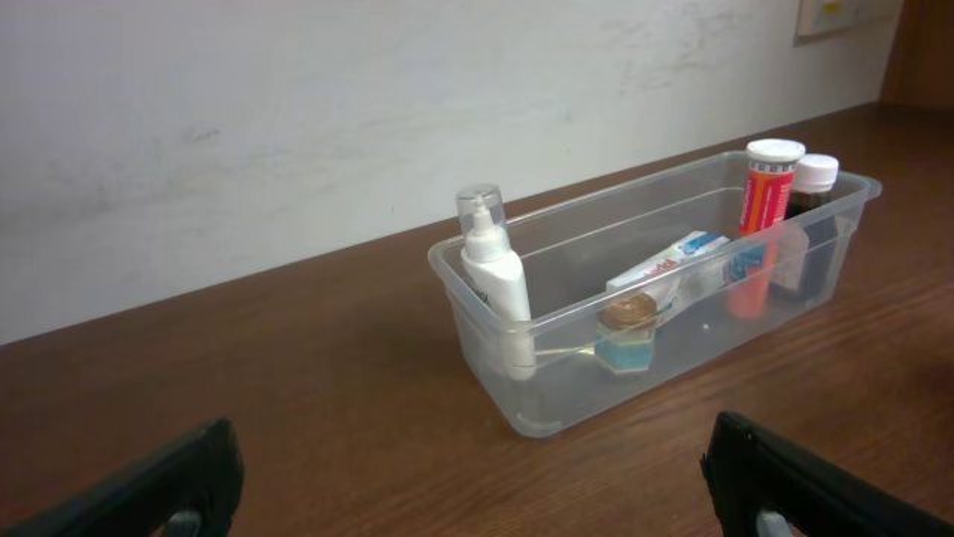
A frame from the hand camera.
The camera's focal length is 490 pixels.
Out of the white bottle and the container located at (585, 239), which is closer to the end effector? the white bottle
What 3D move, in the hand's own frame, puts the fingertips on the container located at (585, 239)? 9.1 cm right; 8.6 cm down; 31.1 cm forward
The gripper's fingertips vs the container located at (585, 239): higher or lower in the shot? lower
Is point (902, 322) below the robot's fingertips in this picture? no
